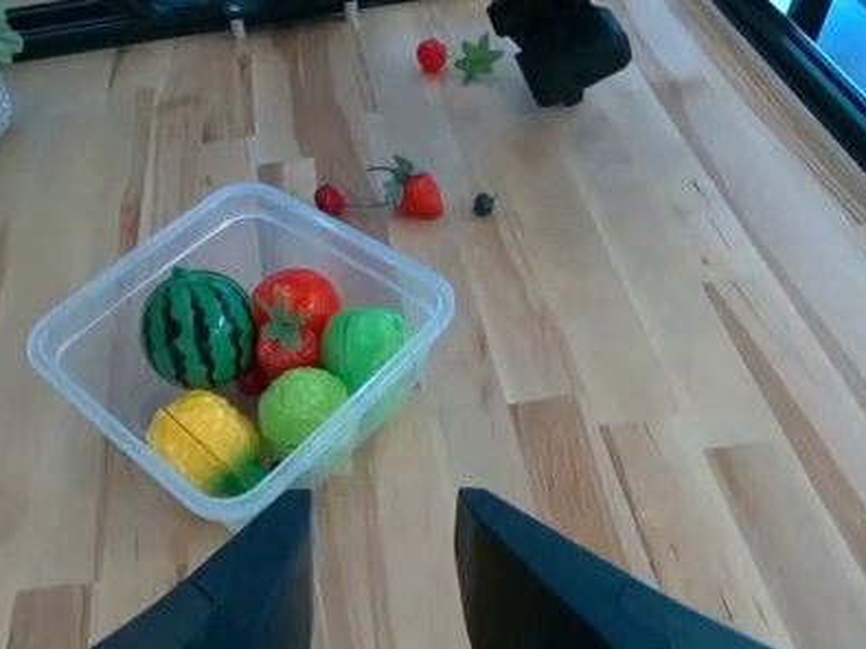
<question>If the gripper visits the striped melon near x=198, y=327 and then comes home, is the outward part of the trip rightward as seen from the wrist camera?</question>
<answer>no</answer>
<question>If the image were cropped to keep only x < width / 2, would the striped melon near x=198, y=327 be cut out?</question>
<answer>no</answer>
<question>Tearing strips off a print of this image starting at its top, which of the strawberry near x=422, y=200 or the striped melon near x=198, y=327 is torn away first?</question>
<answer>the strawberry</answer>
